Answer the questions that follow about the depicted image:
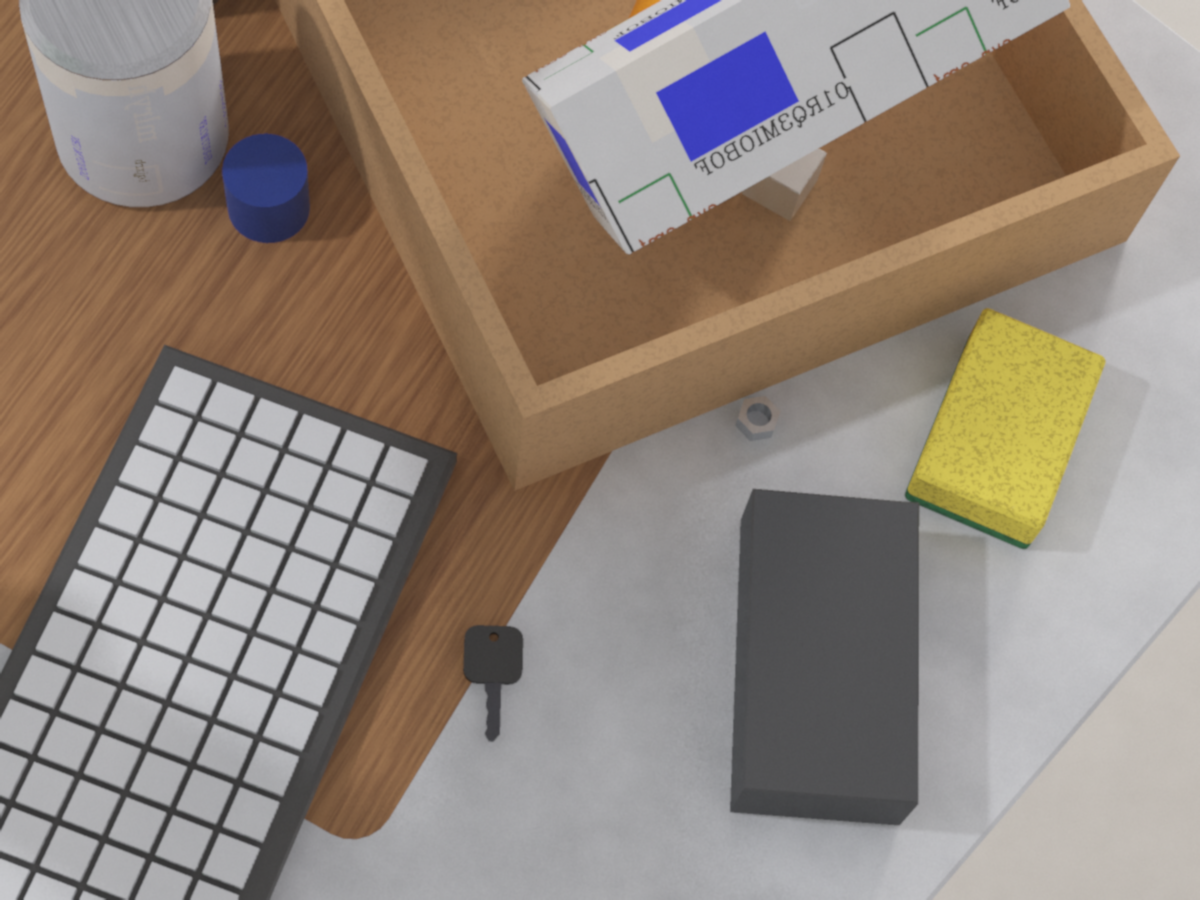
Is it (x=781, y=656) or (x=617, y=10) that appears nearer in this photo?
(x=781, y=656)

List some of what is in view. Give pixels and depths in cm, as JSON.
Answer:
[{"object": "key", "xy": [493, 666], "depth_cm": 89.8}, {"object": "box", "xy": [827, 659], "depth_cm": 87.6}]

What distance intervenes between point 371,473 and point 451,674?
0.088m

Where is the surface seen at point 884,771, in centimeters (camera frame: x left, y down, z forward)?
(-10.9, 12.3, 86.0)

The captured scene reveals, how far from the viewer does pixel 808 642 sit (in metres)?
0.878

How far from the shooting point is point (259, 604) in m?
0.885

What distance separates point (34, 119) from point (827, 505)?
38.5 cm

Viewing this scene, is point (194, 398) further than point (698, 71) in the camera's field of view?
Yes

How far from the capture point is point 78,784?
33.54 inches

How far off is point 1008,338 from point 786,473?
0.360ft

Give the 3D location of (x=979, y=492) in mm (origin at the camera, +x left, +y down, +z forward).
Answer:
(-155, 17, 919)

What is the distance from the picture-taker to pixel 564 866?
87.2cm

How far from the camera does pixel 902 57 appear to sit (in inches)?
34.28

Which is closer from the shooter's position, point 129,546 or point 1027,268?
point 129,546

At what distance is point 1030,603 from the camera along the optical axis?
3.055 feet

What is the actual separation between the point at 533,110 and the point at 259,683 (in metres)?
0.291

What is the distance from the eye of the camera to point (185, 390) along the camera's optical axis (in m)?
0.918

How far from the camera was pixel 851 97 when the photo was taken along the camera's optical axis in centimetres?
87.2
